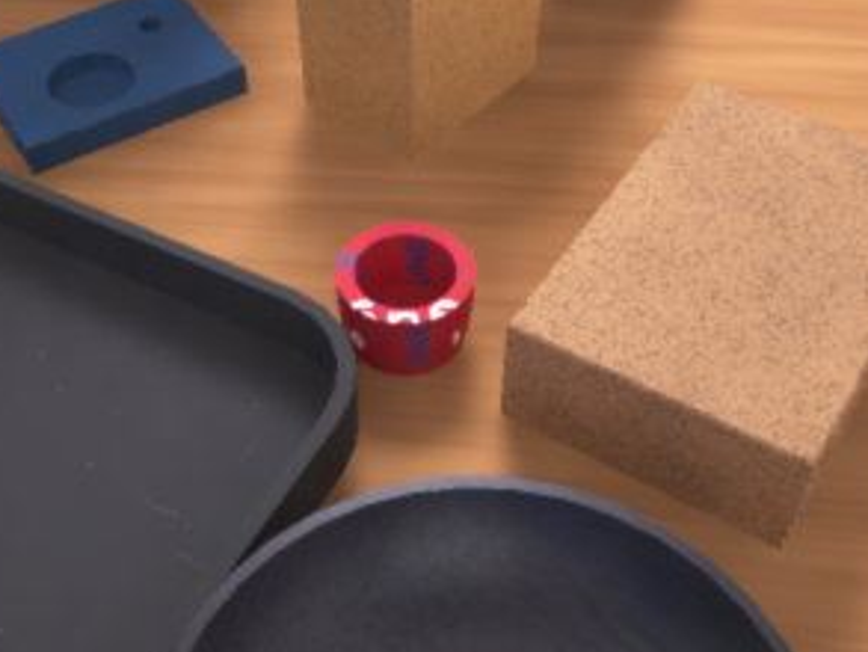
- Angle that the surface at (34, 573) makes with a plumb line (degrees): 90
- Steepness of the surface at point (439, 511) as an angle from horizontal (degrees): 60
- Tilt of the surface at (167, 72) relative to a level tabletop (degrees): 0
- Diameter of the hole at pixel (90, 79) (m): 0.03
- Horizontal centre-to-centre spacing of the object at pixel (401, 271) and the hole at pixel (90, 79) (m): 0.13
